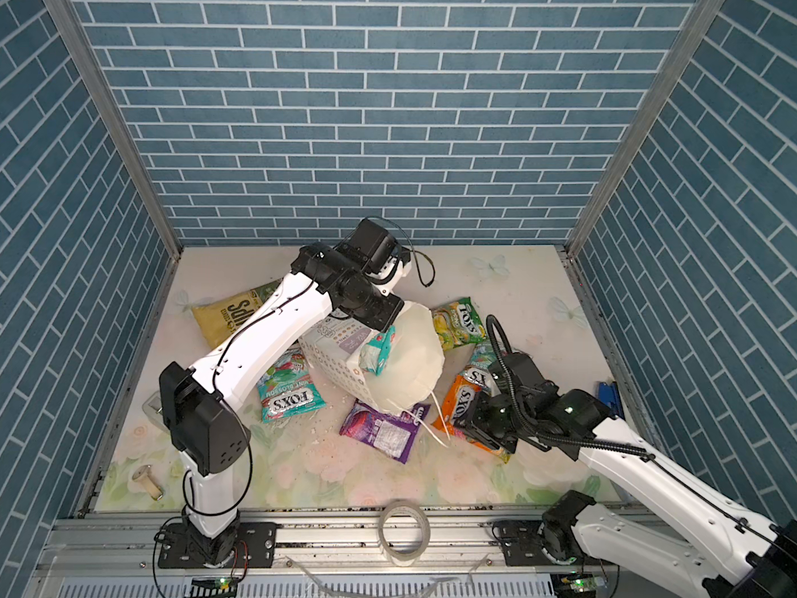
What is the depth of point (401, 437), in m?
0.85
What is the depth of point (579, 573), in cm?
73.2
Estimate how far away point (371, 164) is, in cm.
105.5
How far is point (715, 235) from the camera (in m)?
0.78
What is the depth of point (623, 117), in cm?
96.3
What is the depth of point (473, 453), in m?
0.86
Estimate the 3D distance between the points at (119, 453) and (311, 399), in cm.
40.7
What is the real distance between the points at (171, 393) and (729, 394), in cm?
91.8
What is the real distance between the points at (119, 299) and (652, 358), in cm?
124.4
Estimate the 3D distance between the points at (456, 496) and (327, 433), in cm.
28.4
